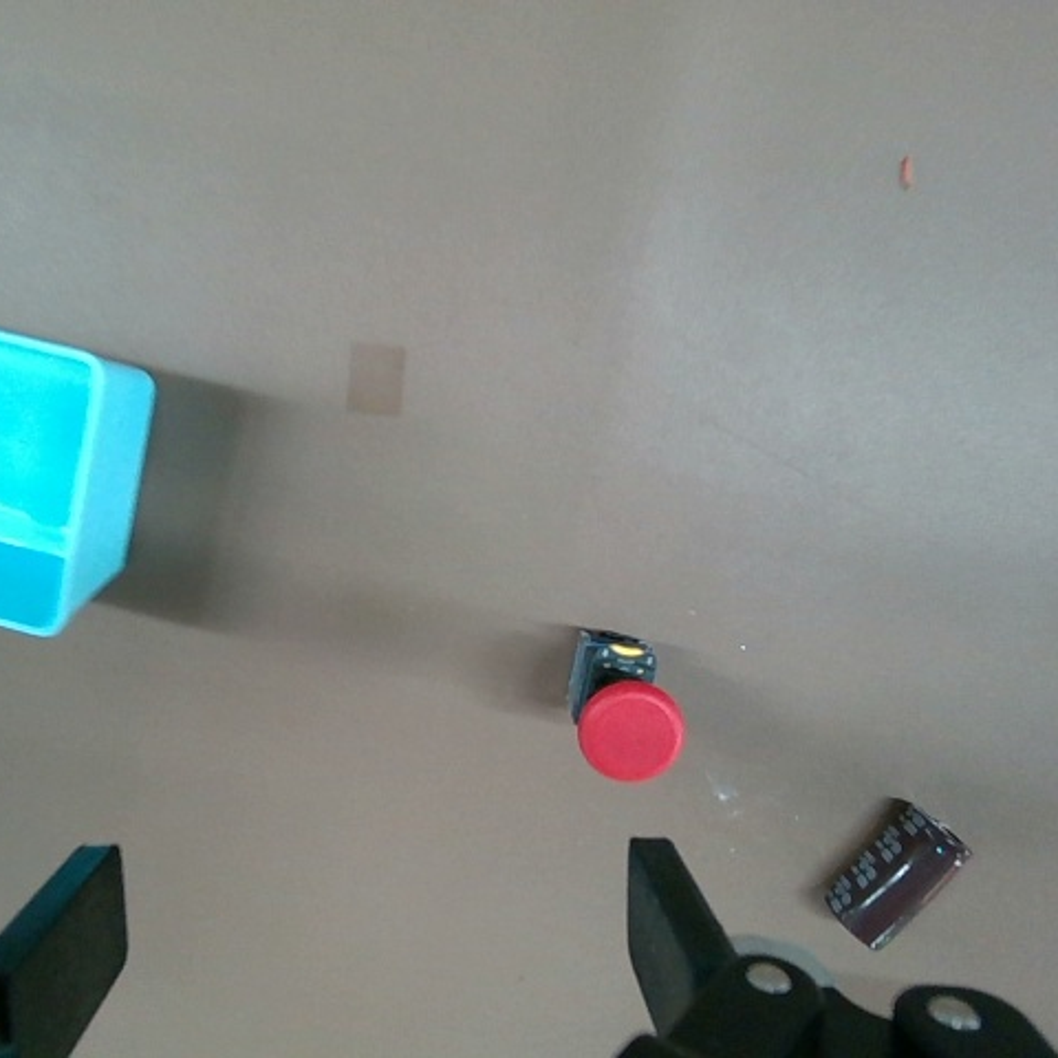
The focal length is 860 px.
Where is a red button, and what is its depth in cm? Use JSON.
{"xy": [631, 721], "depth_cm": 30.9}
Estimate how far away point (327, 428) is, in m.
0.37
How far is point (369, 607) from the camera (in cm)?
38.7
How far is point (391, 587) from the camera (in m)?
0.39
